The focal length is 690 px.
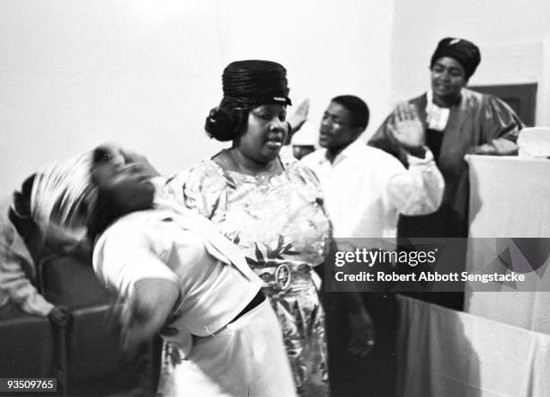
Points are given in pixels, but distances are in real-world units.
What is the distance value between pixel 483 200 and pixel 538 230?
0.21 m

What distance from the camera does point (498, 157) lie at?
2.10m

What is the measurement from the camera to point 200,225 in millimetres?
1315

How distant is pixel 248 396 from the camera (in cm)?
132

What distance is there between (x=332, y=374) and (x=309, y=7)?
1.17m

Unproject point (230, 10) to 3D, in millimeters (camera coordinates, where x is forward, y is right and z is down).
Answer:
(1918, -123, -521)

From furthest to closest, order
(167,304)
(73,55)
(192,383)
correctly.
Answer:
1. (73,55)
2. (192,383)
3. (167,304)

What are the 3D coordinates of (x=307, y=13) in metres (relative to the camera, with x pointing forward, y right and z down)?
(2.03, 0.10, -0.54)

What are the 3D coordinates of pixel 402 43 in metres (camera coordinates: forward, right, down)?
(2.25, 0.41, -0.50)

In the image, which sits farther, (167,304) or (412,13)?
(412,13)

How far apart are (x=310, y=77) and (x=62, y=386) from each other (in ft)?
3.71

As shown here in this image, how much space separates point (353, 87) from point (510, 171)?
56 cm

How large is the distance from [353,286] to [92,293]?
763 millimetres

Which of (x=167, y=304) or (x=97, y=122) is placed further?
(x=97, y=122)

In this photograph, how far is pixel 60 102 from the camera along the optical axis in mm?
1747

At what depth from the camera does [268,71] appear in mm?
1665

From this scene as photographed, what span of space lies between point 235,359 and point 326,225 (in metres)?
0.52

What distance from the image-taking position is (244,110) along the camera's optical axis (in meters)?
1.68

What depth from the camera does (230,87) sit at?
5.57ft

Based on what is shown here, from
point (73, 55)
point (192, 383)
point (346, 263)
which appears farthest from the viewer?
point (346, 263)

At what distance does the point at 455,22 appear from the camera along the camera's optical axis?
224 cm

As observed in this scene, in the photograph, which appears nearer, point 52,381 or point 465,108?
point 52,381

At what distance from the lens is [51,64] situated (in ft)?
5.65
